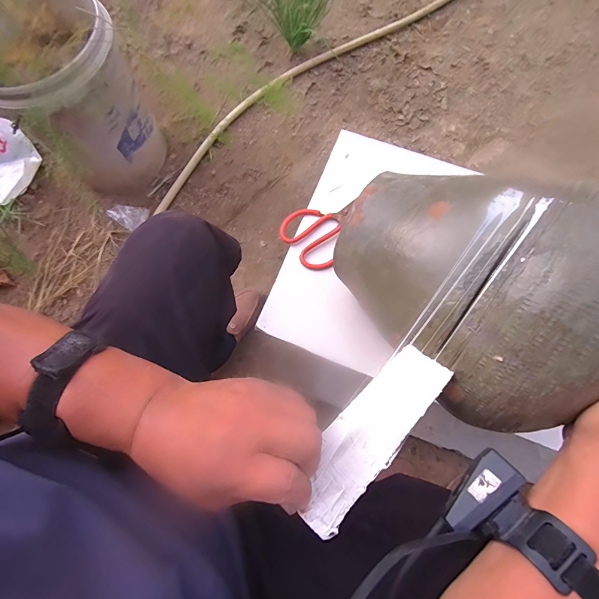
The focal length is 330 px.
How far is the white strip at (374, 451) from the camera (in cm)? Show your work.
Endpoints: (427, 356), (302, 519)
Actual size ≈ 16.2 cm
Size in pixels = √((427 − 302)² + (519 − 356)²) = 205 px
Distance from the camera = focal length × actual size / size in pixels = 330 × 16.2 / 205 = 26.1 cm
